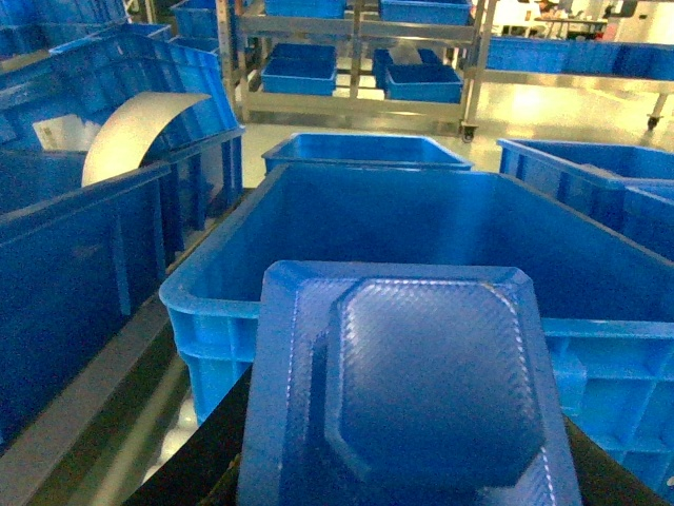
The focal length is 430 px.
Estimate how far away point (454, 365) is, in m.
0.063
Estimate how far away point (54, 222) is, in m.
0.342
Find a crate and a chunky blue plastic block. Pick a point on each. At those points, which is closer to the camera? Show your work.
Crate: at (405, 152), depth ≈ 100.3 cm
Chunky blue plastic block: at (342, 313), depth ≈ 6.3 cm
Depths: 6.3 < 100.3
Closer to the camera: chunky blue plastic block
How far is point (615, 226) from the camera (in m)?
0.578
